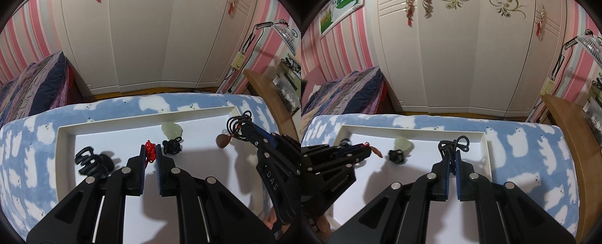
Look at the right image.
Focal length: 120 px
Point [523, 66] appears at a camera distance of 72.2 cm.
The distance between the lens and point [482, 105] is 108.8 cm.
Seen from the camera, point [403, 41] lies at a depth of 63.7 cm.
